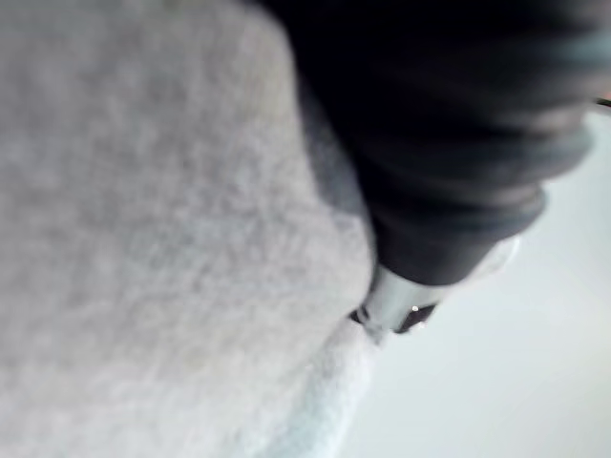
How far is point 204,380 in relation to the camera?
0.060 metres

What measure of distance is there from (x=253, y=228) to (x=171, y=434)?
0.047 metres

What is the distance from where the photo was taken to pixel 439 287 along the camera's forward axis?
0.072m

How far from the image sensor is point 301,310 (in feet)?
0.225

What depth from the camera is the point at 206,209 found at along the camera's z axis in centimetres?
5.1

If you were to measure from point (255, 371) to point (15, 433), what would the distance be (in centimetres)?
4.1

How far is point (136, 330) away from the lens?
0.163 ft

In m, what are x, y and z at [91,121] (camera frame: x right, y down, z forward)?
(-0.031, -0.016, 0.040)

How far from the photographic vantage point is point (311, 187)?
0.199 feet

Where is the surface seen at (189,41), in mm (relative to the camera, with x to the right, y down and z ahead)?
(-19, -29, 43)

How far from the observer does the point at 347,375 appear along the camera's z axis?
87mm

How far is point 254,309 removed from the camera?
0.200ft

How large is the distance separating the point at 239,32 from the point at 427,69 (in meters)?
0.030

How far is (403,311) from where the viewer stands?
80 millimetres

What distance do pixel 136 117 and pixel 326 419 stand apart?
88 mm

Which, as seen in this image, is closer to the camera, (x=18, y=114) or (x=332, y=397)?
(x=18, y=114)

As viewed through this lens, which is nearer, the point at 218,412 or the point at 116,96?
the point at 116,96

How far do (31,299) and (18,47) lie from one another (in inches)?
1.30

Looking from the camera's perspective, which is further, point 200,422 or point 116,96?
point 200,422

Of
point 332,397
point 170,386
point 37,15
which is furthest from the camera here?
point 332,397

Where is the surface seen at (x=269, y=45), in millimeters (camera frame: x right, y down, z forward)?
(-8, -33, 49)

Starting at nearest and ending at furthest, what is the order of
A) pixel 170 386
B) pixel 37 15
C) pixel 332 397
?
pixel 37 15, pixel 170 386, pixel 332 397
